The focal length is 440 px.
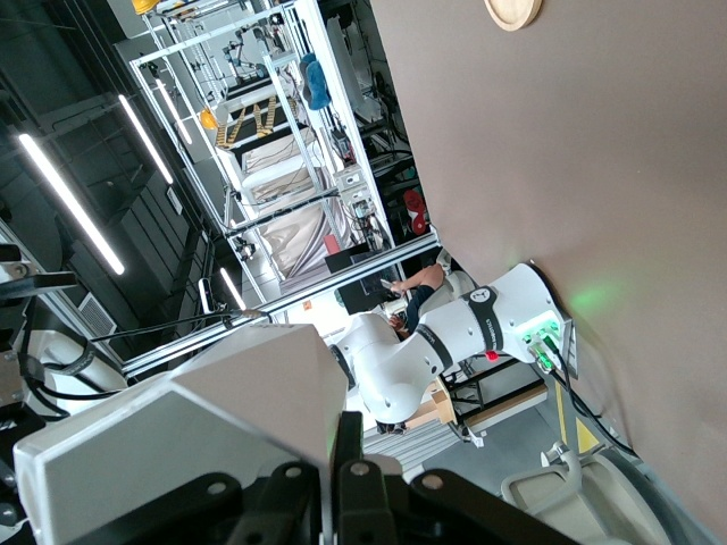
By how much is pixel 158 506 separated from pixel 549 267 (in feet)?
2.674

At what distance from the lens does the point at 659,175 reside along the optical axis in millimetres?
470

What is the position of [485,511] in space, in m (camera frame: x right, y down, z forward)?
(0.027, 0.053, 0.097)

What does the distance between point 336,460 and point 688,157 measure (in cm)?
47.1

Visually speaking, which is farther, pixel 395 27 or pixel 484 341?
pixel 395 27

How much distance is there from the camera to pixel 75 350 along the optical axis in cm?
62.0

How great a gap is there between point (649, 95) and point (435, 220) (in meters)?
1.110

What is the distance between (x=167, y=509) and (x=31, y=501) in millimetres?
63

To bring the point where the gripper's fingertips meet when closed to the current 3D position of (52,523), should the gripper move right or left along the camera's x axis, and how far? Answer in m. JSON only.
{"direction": "left", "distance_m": 0.080}

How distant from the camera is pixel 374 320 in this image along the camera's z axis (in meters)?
0.933

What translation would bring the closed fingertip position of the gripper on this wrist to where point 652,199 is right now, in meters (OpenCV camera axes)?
(0.335, -0.145, 0.330)

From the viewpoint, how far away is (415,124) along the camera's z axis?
4.336ft

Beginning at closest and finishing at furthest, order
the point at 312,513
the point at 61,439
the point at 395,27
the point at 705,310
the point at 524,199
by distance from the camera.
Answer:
1. the point at 312,513
2. the point at 61,439
3. the point at 705,310
4. the point at 524,199
5. the point at 395,27

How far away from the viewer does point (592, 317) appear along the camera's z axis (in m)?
0.725

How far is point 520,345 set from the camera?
875mm

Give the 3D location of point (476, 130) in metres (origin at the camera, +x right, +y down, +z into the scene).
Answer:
(0.226, -0.296, 0.899)

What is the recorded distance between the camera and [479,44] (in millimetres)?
745

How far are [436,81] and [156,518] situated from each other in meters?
1.059

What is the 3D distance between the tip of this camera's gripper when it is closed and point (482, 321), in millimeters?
733

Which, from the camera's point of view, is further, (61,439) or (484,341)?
(484,341)

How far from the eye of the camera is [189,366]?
0.526 ft

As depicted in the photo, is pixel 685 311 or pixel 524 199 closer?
pixel 685 311

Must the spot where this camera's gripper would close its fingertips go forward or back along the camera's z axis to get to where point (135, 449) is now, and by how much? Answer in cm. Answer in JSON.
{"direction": "back", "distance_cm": 2.3}

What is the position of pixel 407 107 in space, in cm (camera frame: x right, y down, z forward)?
(12.4, -50.8, 133.2)

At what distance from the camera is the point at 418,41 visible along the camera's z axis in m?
1.023

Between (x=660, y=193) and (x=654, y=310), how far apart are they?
0.169m

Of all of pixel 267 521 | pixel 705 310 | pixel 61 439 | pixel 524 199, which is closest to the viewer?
pixel 267 521
